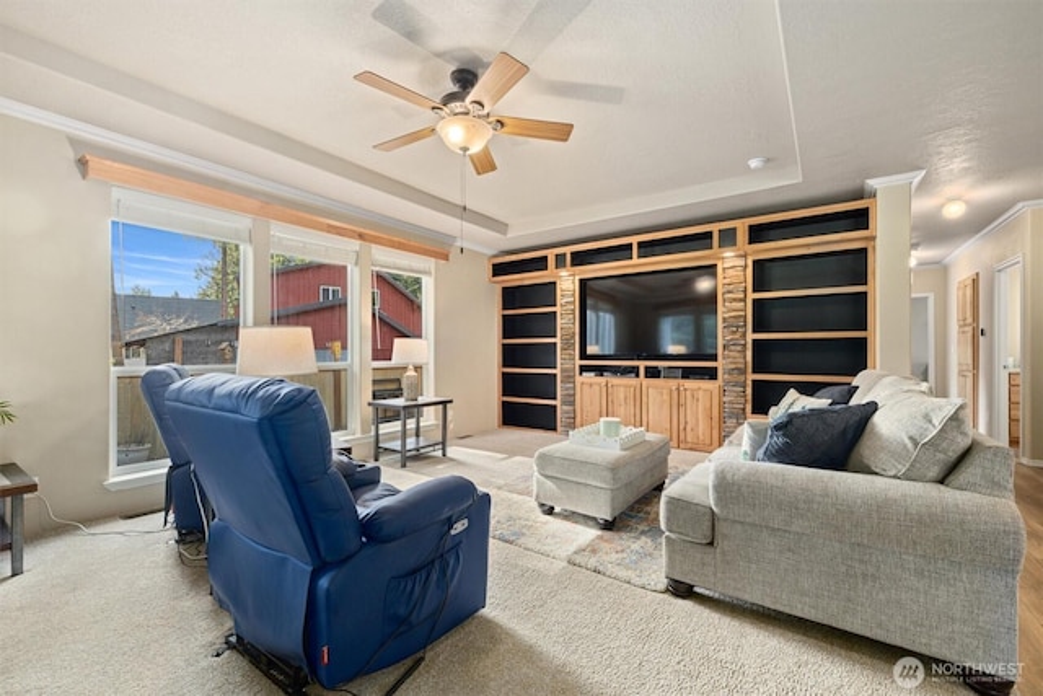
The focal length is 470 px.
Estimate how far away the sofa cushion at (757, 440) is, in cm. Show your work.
Edge pixels: (754, 419), (754, 460)
Physical size ≈ 20.7 cm
Apparent size = 460 − 419 = 41 px
Depth = focal length × physical size ÷ apparent size = 470 × 20.7 ÷ 41 = 237.3 cm
